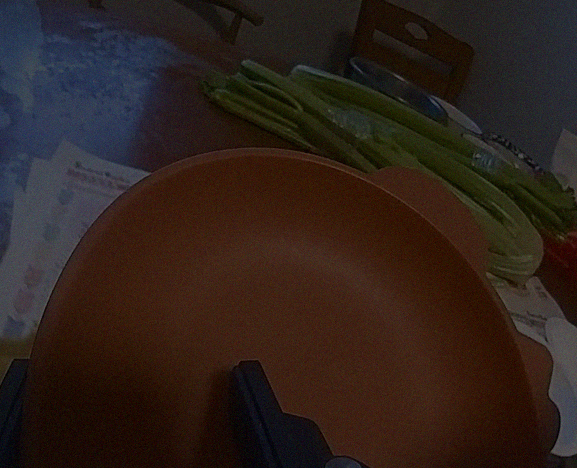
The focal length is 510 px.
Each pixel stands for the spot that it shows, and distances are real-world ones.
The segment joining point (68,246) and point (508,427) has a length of 0.248 meters.
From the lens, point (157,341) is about 0.120 meters away.
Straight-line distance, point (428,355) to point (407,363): 0.008 meters.
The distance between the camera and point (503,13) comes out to 1.333 meters.
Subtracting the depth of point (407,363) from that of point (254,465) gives -0.055 meters.
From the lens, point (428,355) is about 0.150 meters away.
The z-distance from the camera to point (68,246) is 0.278 meters.
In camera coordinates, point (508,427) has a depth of 0.134 meters.
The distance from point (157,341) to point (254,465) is 0.042 meters.
